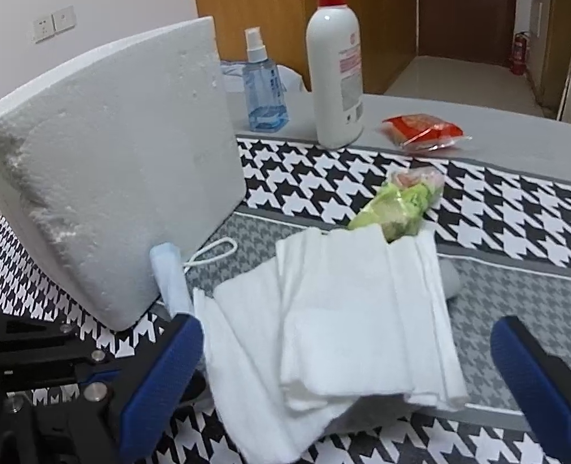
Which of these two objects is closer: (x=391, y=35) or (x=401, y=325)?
(x=401, y=325)

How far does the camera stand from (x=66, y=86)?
14.1 centimetres

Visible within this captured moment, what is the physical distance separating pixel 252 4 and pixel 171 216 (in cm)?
142.3

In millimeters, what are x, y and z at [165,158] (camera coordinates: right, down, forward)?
(-80, -47, 217)

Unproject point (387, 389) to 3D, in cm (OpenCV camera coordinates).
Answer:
(3.2, 5.2, 10.2)

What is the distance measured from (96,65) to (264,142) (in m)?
0.26

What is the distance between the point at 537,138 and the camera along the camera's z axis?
31.3 centimetres

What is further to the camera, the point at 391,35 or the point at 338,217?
the point at 391,35

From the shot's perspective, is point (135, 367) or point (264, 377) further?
point (264, 377)

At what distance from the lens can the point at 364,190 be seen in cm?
29.2

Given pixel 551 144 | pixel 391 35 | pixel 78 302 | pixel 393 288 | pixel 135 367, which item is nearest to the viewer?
pixel 135 367

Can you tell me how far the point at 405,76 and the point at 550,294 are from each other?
9.891 feet

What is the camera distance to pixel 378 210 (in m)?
0.22

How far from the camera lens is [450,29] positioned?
2837 mm

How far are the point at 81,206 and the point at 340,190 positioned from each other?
0.21 metres

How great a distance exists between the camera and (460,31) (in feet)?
9.20

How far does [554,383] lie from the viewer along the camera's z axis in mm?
60

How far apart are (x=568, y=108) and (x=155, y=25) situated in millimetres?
2138

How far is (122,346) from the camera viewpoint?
0.21 meters

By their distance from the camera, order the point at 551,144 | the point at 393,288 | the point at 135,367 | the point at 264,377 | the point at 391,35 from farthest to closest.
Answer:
the point at 391,35
the point at 551,144
the point at 393,288
the point at 264,377
the point at 135,367

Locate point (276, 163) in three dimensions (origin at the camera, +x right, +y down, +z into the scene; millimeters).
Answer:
(-10, -70, 352)

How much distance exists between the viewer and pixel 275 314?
15.1 cm

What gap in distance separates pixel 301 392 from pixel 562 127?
456mm
